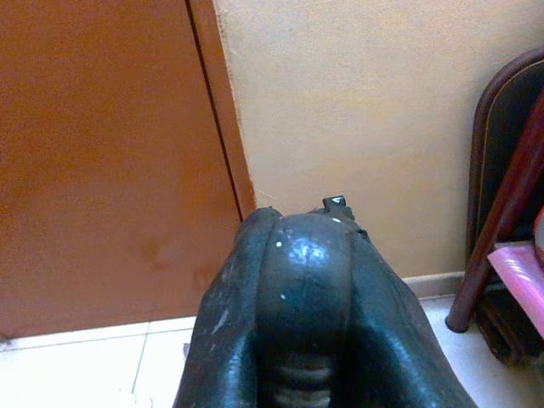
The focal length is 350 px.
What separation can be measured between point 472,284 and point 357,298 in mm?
787

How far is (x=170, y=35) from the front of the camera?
1.666ft

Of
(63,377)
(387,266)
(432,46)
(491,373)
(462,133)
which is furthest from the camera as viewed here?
(63,377)

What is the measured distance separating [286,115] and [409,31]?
0.226m

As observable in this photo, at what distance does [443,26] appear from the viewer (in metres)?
0.518

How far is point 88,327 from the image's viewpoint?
3.217 feet

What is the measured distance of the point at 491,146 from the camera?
0.586 metres

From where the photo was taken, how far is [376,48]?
53.2 centimetres

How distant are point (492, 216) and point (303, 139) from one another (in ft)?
1.208

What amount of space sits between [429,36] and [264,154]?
0.327m

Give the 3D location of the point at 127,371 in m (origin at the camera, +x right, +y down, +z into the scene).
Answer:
(-0.380, 0.455, 0.899)

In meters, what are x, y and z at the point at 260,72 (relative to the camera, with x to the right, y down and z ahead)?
(-0.019, -0.202, 0.552)

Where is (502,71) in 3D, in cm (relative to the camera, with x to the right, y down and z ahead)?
(35.6, -19.6, 53.1)

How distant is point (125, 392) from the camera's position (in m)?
0.859

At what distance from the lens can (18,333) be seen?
98.2 cm

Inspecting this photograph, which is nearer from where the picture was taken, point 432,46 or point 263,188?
point 432,46

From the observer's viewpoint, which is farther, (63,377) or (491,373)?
(63,377)

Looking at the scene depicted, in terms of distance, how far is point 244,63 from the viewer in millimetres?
543

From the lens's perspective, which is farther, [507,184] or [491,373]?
[491,373]

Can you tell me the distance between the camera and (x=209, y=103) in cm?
57.8

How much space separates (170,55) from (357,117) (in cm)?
32.4

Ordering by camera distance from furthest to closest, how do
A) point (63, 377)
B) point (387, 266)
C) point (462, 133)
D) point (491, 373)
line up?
1. point (63, 377)
2. point (491, 373)
3. point (462, 133)
4. point (387, 266)

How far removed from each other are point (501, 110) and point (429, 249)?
37.8cm
